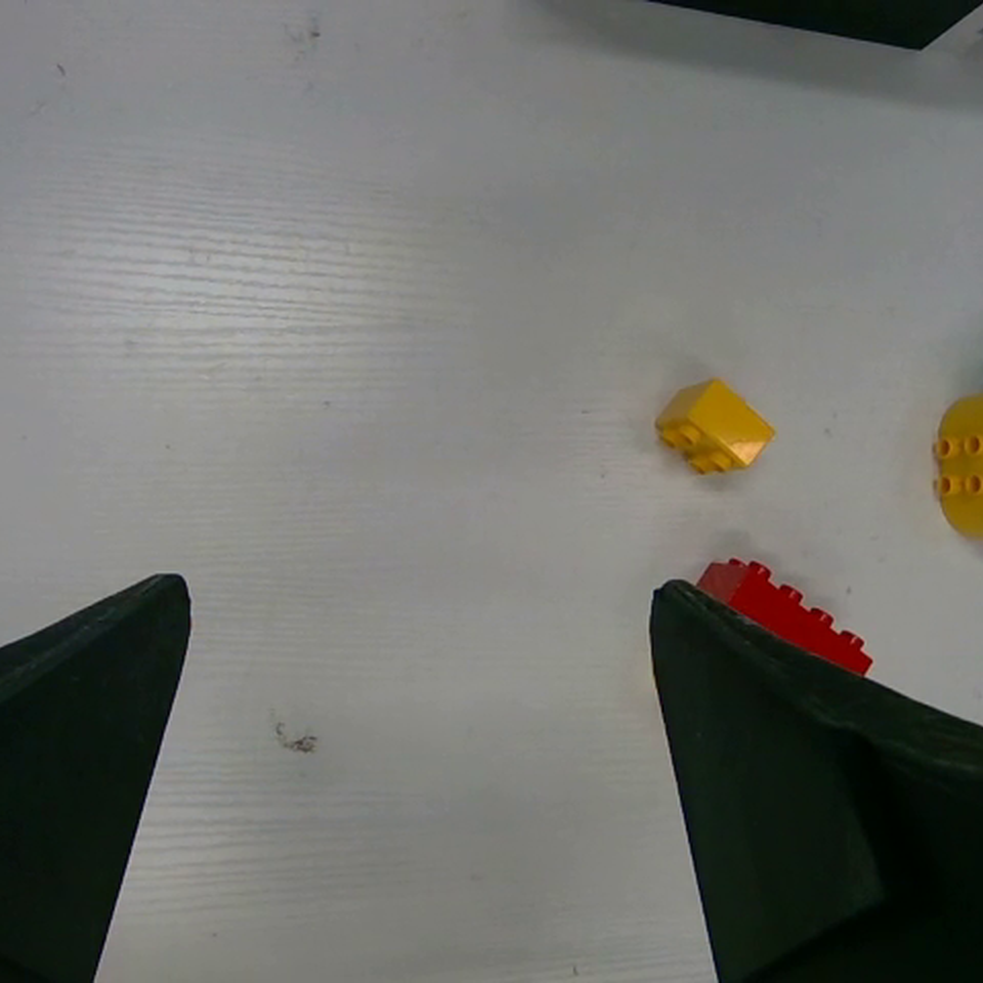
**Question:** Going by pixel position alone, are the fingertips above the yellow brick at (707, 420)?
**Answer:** no

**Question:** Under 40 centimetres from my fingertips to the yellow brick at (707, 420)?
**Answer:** yes

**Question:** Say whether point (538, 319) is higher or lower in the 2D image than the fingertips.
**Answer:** higher

